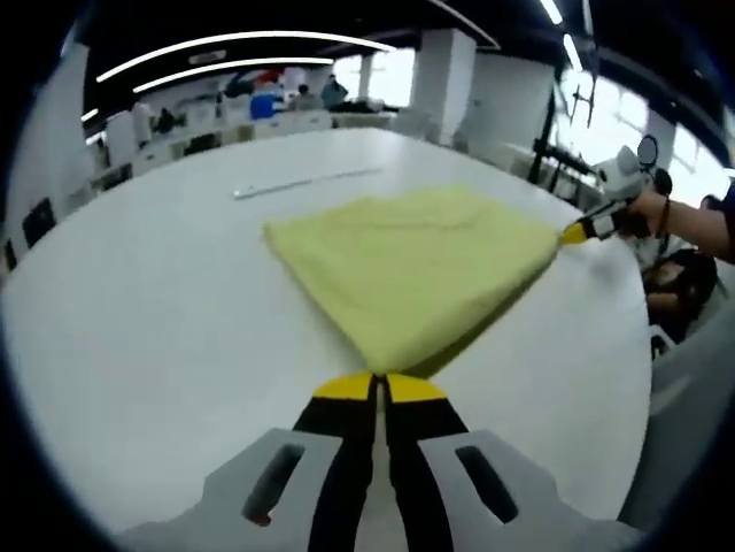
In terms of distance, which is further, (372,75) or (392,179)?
(372,75)

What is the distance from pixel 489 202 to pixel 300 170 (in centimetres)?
35.5

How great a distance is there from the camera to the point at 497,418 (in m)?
0.118

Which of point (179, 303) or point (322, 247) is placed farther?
point (322, 247)

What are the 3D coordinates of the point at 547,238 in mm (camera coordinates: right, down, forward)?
(263, -50, 309)

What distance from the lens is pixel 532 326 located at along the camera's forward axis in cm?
17.8

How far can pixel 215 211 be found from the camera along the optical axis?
0.948 ft

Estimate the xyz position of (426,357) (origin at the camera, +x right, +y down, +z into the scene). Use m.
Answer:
(0.032, 0.055, 0.148)

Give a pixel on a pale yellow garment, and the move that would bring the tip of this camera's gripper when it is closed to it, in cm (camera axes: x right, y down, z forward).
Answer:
(414, 270), offset (3.5, -5.1, 8.7)

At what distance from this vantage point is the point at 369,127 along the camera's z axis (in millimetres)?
2455

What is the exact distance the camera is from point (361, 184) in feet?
1.280

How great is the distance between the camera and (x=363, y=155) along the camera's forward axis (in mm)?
558

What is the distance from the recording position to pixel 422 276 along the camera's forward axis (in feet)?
0.673

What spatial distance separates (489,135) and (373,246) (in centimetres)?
481.3

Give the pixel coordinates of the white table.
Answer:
(149,334)

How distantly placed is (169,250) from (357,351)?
25.5 centimetres

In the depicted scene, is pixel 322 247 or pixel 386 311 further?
pixel 322 247

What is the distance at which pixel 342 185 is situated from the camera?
37.9cm

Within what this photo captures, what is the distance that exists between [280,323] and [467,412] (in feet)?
0.454
